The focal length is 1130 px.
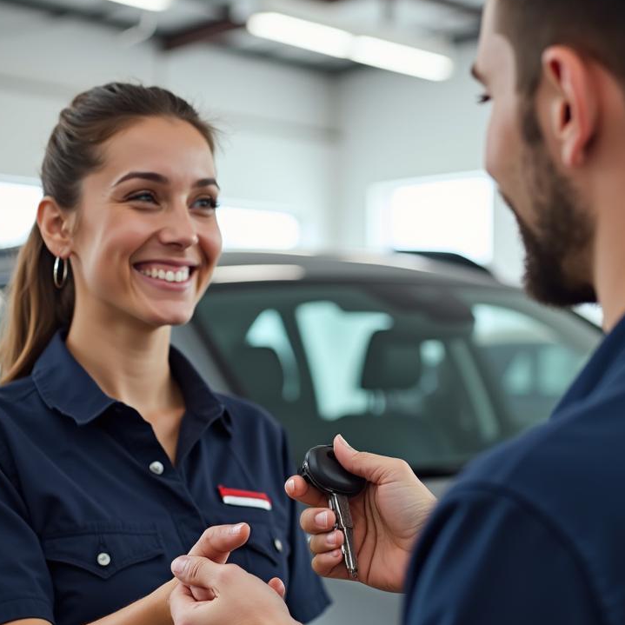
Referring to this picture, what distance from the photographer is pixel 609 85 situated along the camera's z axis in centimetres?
81

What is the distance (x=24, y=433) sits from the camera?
1633 mm

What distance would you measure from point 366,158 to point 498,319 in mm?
9923

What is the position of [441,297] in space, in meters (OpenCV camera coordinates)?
(0.36, -0.04, 3.16)

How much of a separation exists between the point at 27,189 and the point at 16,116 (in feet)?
2.37

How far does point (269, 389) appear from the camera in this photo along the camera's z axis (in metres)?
2.69

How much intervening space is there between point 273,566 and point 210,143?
732 millimetres

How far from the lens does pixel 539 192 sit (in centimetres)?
87

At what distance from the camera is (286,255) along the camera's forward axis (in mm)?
3071

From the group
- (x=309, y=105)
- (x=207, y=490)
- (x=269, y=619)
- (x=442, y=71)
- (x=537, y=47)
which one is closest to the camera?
(x=537, y=47)

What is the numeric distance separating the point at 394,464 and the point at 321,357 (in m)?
1.90

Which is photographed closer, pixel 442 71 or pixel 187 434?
pixel 187 434

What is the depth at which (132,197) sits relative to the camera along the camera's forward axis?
6.12 ft

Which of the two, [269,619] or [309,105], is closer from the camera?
[269,619]

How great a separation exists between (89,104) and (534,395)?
182 centimetres

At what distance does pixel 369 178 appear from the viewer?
12.9 metres

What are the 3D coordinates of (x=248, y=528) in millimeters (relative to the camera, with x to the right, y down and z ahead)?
(-72, 240, 1246)

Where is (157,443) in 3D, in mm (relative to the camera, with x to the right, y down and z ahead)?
(-237, 201, 1724)

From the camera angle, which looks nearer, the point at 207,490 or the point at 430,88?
the point at 207,490

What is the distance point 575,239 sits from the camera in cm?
86

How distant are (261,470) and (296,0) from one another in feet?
20.9

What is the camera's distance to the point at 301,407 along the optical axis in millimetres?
2790

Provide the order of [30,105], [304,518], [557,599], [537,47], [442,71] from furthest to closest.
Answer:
[30,105] → [442,71] → [304,518] → [537,47] → [557,599]
